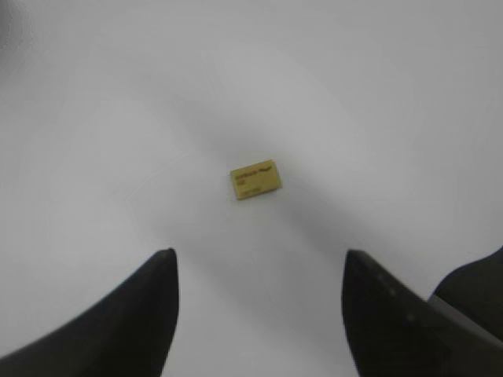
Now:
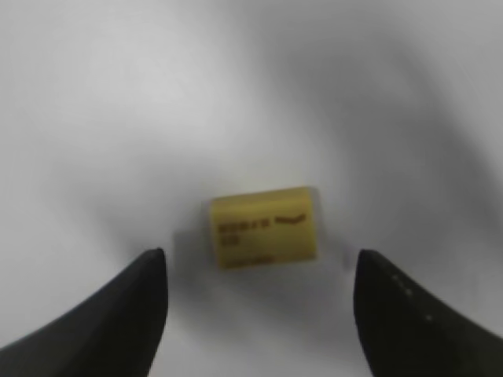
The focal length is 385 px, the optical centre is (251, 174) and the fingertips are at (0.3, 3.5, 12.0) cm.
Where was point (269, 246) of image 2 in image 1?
[258, 182]
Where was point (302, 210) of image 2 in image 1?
[269, 165]
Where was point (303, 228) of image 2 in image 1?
[271, 172]
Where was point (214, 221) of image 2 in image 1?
[232, 175]
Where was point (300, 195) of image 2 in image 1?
[267, 161]
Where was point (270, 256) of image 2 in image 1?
[260, 187]
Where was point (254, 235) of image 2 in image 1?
[251, 178]
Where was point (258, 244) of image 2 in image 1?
[253, 182]
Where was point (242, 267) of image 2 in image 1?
[248, 198]
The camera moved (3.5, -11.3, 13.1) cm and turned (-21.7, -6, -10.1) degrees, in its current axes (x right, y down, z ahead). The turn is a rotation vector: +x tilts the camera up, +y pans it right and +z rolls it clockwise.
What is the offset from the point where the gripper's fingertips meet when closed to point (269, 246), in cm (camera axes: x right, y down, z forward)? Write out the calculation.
In image 1: (258, 182)
Lens distortion: small
With the camera's turn undone = (258, 182) rotated by (21.7, 6, 10.1) degrees = (313, 35)
Parallax in y = 35 - 246 = -211 px
Pixels from centre = 35 - 174 = -139 px
Depth = (focal length * move down - pixels from centre * move ahead) / parallax = (385 * (-11.3) - (-139) * 13.1) / (-211) = (-4350.5 - (-1820.9)) / (-211) = -2529.6 / (-211) = 12.0 cm
Right of the camera = (x - centre x) * depth / focal length = (269 - 251) * 12.0 / 385 = 0.6 cm
Down from the camera = (y - centre y) * depth / focal length = (246 - 174) * 12.0 / 385 = 2.2 cm
From the fingertips = (right, down, depth) - fingertips = (0.6, 2.2, 12.0) - (0.3, 3.5, 12.0) = (0.3, -1.3, 0.0) cm
If I closed now, would that point be between the fingertips? maybe
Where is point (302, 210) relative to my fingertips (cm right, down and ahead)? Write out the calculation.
In image 1: (269, 165)
Lens distortion: small
With the camera's turn undone = (269, 165) rotated by (21.7, 6, 10.1) degrees = (329, 18)
Parallax in y = 18 - 210 = -192 px
Pixels from centre = 18 - 174 = -156 px
Depth = (focal length * move down - pixels from centre * move ahead) / parallax = (385 * (-11.3) - (-156) * 13.1) / (-192) = (-4350.5 - (-2043.6)) / (-192) = -2306.9 / (-192) = 12.0 cm
Right of the camera = (x - centre x) * depth / focal length = (302 - 251) * 12.0 / 385 = 1.6 cm
Down from the camera = (y - centre y) * depth / focal length = (210 - 174) * 12.0 / 385 = 1.1 cm
From the fingertips = (right, down, depth) - fingertips = (1.6, 1.1, 12.0) - (0.3, 3.5, 12.0) = (1.3, -2.4, 0.0) cm
If I closed now, would that point be between the fingertips? no
